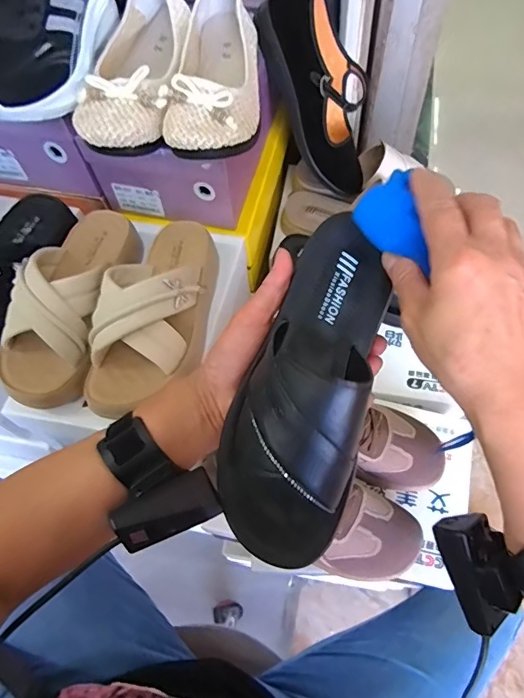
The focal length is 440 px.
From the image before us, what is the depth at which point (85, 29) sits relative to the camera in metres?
0.549

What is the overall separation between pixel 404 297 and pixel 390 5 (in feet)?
2.399

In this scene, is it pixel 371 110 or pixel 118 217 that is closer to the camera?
pixel 118 217

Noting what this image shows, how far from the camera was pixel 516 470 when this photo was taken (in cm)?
21.8

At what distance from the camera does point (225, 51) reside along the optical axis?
1.917 ft

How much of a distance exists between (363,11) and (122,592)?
823 millimetres

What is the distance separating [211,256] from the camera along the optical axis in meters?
0.547

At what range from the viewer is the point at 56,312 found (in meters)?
0.461

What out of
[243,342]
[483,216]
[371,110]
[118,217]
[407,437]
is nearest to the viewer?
[483,216]

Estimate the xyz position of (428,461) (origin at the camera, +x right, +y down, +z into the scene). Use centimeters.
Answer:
(18.4, 12.6, 46.3)

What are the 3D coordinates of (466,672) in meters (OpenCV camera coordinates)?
(0.233, 0.372, 0.445)

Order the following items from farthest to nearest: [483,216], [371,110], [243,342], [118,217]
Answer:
[371,110] → [118,217] → [243,342] → [483,216]

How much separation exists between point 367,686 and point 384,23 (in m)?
0.981

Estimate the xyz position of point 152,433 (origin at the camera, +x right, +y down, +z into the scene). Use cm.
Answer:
(-7.8, 6.4, 32.5)

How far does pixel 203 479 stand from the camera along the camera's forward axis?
0.310 m

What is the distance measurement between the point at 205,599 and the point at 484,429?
87.9 cm

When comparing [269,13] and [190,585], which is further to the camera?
[190,585]

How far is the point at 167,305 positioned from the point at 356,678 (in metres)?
0.449

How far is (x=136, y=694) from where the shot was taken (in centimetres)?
23.5

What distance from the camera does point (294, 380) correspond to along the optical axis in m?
0.268

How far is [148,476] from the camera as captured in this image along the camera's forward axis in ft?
1.037

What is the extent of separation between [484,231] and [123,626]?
1.767 ft

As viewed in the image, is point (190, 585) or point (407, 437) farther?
point (190, 585)
